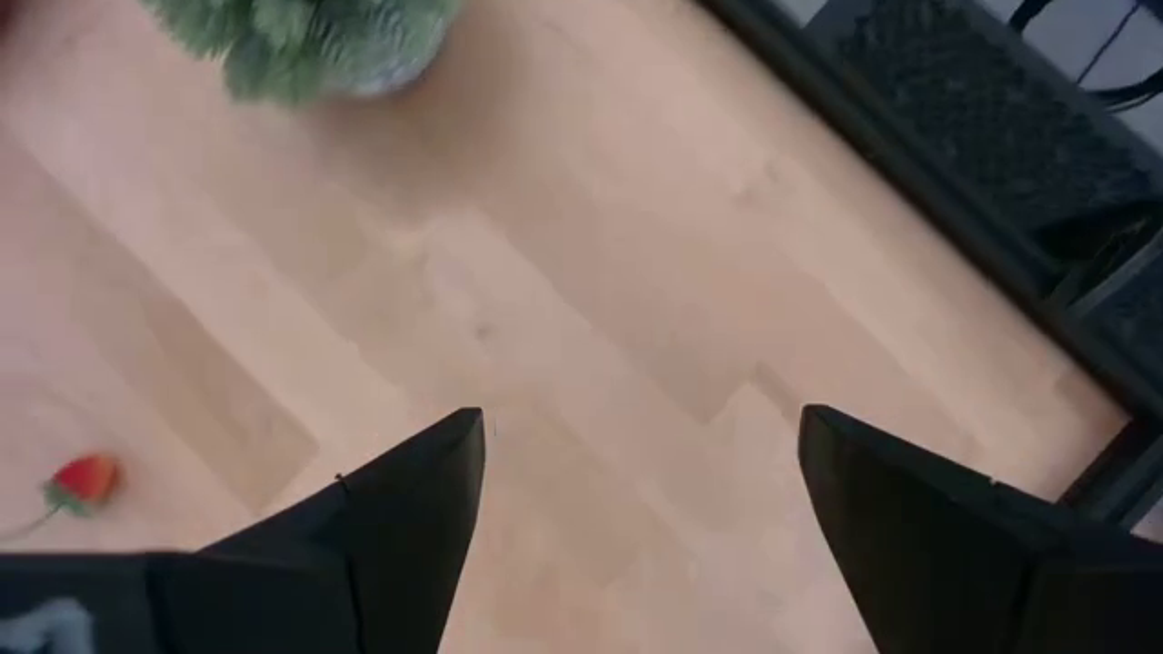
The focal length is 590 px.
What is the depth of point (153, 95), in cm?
31.9
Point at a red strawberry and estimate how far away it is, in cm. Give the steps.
Position in the image: (79, 489)
Opposite edges: (65, 465), (102, 502)
Apparent size = √((102 - 65)² + (502 - 465)²) = 52 px
Physical size ≈ 2.7 cm
Distance from the camera = focal length × physical size / apparent size = 590 × 2.7 / 52 = 30.6 cm
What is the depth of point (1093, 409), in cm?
31.0
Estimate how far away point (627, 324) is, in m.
0.312
